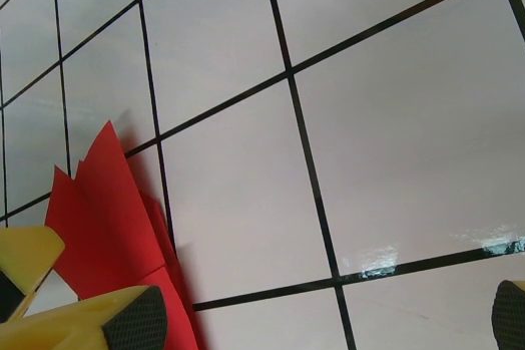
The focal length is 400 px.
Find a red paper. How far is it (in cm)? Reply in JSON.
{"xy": [112, 227], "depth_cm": 24.3}
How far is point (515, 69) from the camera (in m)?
0.143
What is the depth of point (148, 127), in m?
0.244
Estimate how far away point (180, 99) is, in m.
0.232
